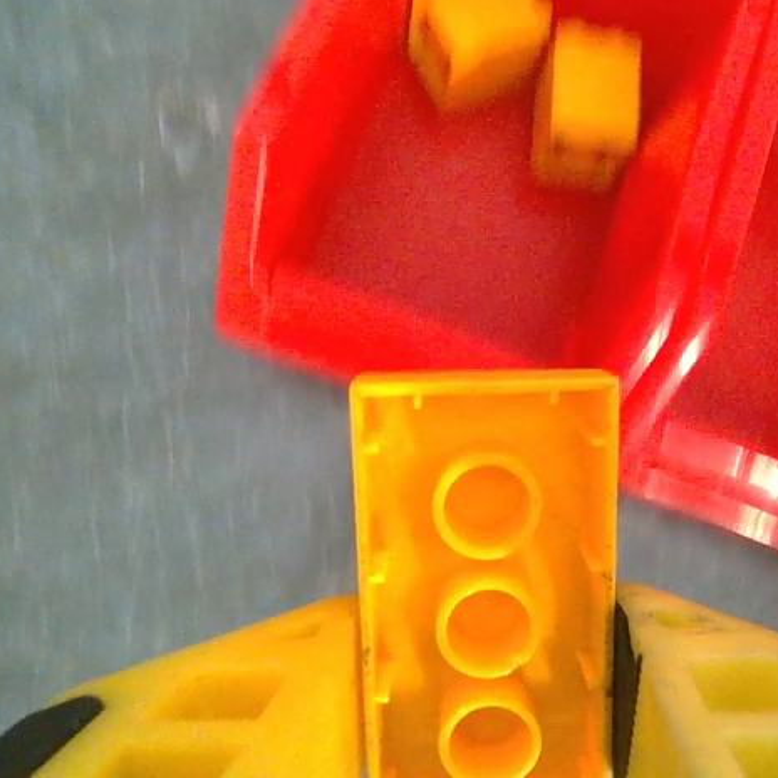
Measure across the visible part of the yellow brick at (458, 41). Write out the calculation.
Actual size ~ 5.1 cm
Edge pixels: (409, 41), (545, 41)
Size in pixels = 545 - 409 = 136 px
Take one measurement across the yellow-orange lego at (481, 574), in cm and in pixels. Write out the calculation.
Actual size ~ 3.1 cm
Edge pixels: (359, 574), (614, 574)
Size in pixels = 614 - 359 = 255 px
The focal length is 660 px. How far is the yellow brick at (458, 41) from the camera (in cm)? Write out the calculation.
Distance from the camera = focal length * actual size / size in pixels = 660 * 5.1 / 136 = 24.7 cm
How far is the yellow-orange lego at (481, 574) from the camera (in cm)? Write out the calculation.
Distance from the camera = focal length * actual size / size in pixels = 660 * 3.1 / 255 = 8.0 cm
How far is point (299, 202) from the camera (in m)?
0.200
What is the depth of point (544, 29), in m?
0.236
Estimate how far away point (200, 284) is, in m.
0.229
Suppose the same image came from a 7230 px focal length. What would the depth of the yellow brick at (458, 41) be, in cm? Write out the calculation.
Distance from the camera = focal length * actual size / size in pixels = 7230 * 5.1 / 136 = 271.1 cm
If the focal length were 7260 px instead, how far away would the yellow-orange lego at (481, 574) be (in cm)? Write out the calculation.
Distance from the camera = focal length * actual size / size in pixels = 7260 * 3.1 / 255 = 88.3 cm
